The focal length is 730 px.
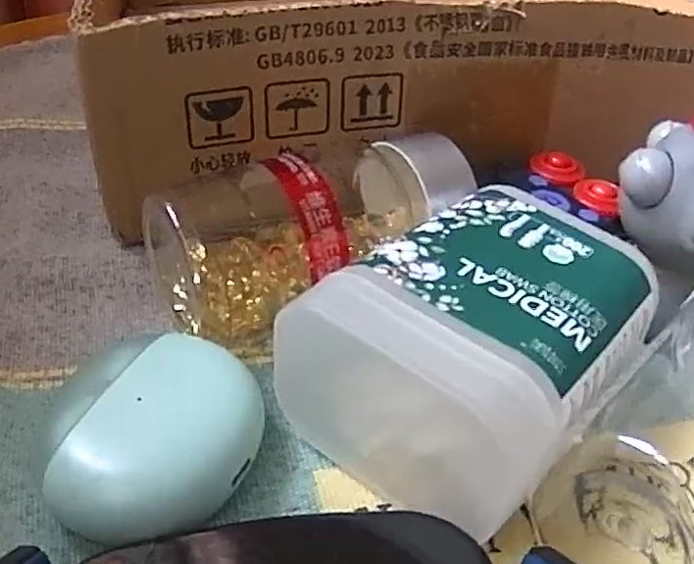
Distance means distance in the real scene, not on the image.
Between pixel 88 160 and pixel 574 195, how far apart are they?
182 mm

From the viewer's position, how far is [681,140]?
0.183 metres

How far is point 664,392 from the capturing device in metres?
0.185

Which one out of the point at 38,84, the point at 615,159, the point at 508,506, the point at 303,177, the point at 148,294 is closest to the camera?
the point at 508,506

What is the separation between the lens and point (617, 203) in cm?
22.2

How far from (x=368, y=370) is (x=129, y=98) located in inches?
4.45

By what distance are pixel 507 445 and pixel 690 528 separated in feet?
0.221

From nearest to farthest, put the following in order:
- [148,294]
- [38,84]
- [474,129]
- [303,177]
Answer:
[303,177] → [148,294] → [474,129] → [38,84]

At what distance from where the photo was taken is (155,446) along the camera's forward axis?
0.149 metres

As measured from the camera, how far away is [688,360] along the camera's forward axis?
0.584 ft

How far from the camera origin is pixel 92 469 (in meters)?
0.144

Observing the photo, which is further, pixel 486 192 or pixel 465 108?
pixel 465 108

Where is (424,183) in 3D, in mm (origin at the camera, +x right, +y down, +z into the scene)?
(22, -28, 208)

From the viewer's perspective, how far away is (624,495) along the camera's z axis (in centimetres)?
16.4

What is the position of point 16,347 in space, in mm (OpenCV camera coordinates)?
(-98, 18, 201)

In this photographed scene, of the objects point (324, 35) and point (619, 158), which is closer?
point (324, 35)

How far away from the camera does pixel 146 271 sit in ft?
0.746

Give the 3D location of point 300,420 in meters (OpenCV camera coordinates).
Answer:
(-0.011, 0.033, 0.173)

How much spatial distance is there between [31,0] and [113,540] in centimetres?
71.9

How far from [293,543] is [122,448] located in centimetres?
4.2

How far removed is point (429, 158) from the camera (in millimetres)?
212

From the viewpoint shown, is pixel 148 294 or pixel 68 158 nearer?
pixel 148 294

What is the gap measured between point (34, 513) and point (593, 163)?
227 millimetres
